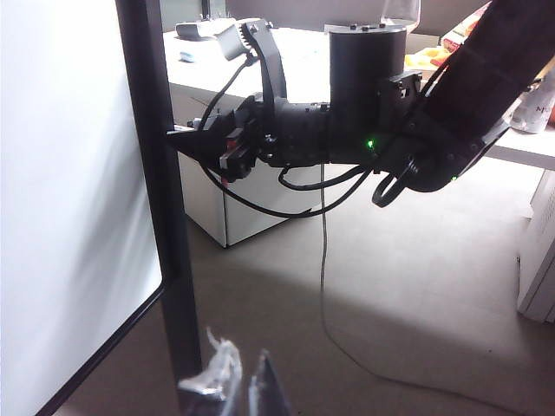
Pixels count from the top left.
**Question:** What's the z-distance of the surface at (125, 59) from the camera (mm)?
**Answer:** 334

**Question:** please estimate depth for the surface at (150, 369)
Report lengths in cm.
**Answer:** 112.5

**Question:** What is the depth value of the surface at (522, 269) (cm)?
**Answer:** 143.5

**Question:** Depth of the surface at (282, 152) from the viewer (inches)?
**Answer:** 15.0

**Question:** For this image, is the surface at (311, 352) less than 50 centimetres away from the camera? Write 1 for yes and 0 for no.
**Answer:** 0

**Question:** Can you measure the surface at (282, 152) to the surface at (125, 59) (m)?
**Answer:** 0.157

